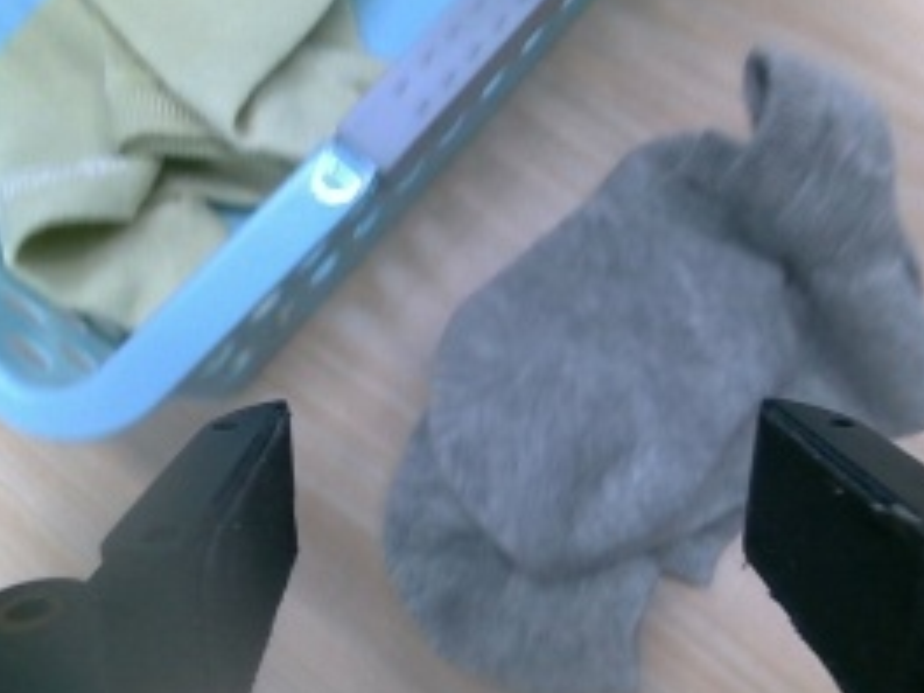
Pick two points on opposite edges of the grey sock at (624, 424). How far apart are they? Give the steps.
Physical size ≈ 14.6 cm
Edges: (413, 609), (890, 192)
Size in pixels = √((890 − 413)² + (609 − 192)²) = 634 px
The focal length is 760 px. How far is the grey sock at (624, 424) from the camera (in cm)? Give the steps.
Distance = focal length × physical size ÷ size in pixels = 760 × 14.6 ÷ 634 = 17.5 cm
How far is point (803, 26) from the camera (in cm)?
20.2
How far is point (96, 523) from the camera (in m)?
0.198
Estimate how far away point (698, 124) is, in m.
0.202
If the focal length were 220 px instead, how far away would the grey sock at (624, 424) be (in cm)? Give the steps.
Distance = focal length × physical size ÷ size in pixels = 220 × 14.6 ÷ 634 = 5.1 cm
